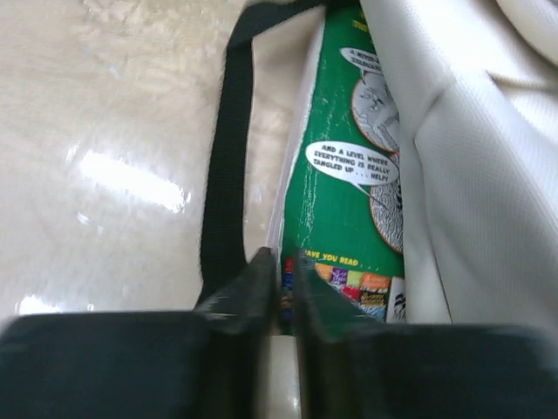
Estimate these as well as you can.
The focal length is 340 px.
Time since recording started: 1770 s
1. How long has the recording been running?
The recording has been running for 1770 seconds.
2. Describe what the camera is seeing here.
A green printed item that looks like a book lies partly covered by cream fabric, with a black strap running beside it. Dark, blurry gripper fingers reach in from the bottom of the view.
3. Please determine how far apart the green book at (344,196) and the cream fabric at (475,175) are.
0.052m
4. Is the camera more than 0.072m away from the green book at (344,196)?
yes
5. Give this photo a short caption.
Gripper near a partly covered green book
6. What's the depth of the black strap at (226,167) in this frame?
0.173m
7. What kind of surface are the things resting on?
They are on a shiny, pale beige surface with a mottled look.
